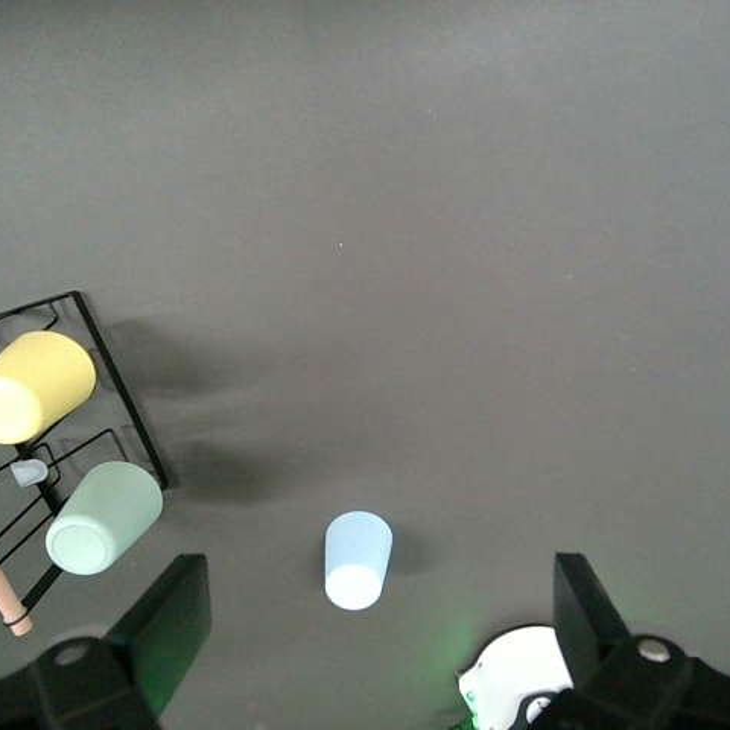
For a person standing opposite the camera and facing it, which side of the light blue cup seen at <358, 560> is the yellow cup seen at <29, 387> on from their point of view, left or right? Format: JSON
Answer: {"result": "right"}
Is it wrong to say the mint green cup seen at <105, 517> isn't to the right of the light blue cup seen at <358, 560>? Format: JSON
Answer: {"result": "no"}
